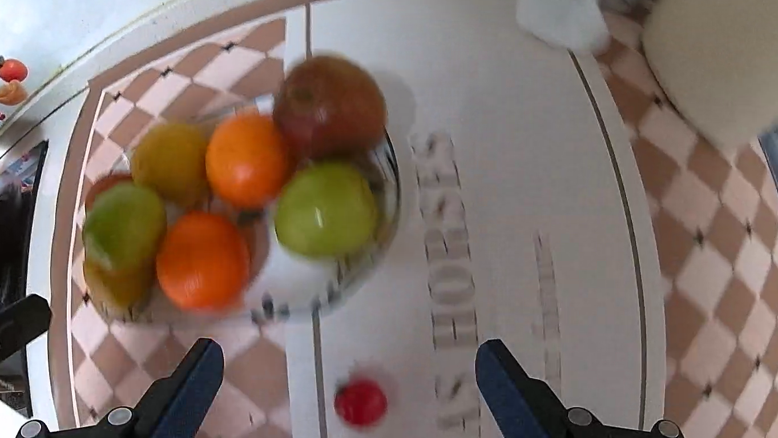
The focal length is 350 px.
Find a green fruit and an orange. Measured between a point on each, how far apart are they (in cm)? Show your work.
Green fruit: pixel (326, 216), depth ≈ 18.3 cm
Orange: pixel (202, 259), depth ≈ 19.7 cm
Gap across the image ≈ 7.9 cm
Depth gap = 19.7 - 18.3 = 1.4 cm
Distance = sqrt(gap across the image^2 + depth gap^2) = sqrt(7.9^2 + 1.4^2) = 8.0 cm
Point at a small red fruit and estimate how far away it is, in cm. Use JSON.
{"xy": [361, 404], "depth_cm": 19.1}
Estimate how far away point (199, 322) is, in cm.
25.1
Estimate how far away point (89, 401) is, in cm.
26.7
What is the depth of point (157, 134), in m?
0.21
